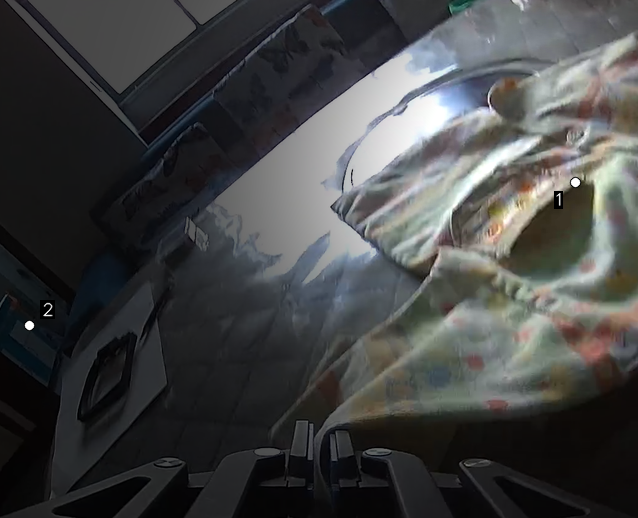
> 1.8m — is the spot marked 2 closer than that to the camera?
No.
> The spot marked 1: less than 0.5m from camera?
Yes.
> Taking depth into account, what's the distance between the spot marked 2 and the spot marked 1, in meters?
Looks like 3.843m.
